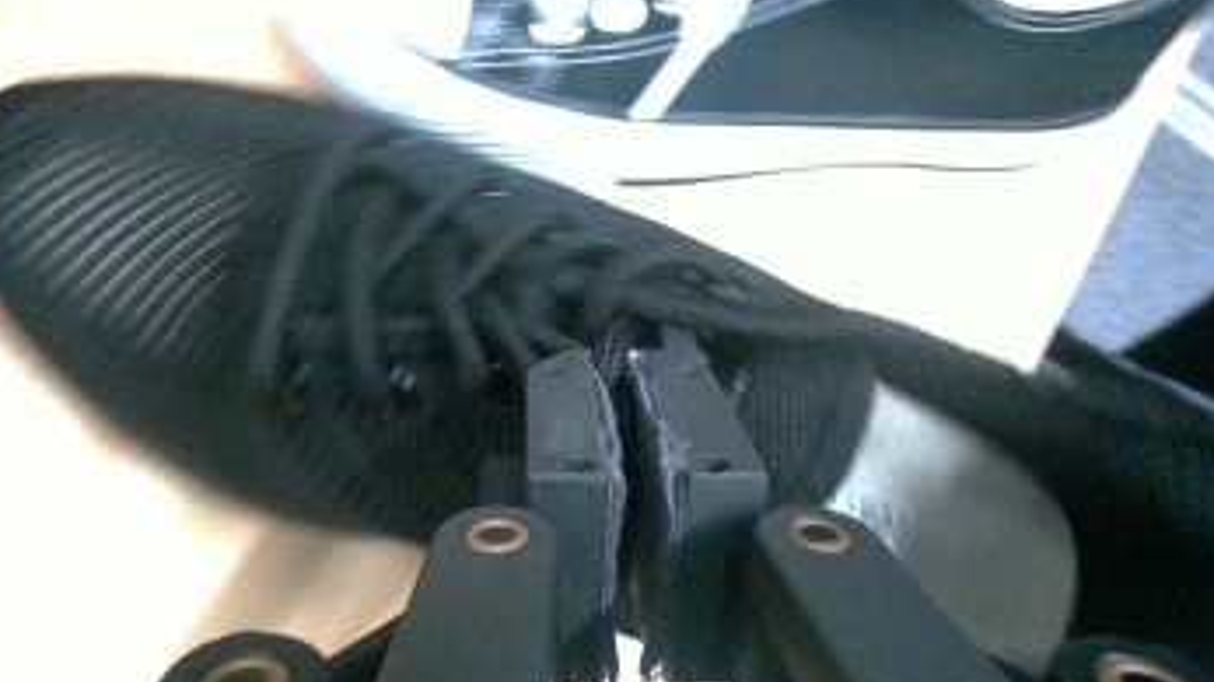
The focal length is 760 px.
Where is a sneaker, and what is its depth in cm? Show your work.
Location: (652, 75)
Endpoints: (320, 78), (1138, 78)
Size in pixels = 1138 - 320 = 818 px
Physical size ≈ 22.4 cm
Depth = focal length × physical size / size in pixels = 760 × 22.4 / 818 = 20.8 cm
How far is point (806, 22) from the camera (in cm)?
19.5
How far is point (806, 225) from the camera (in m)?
0.23
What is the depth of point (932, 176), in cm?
22.2
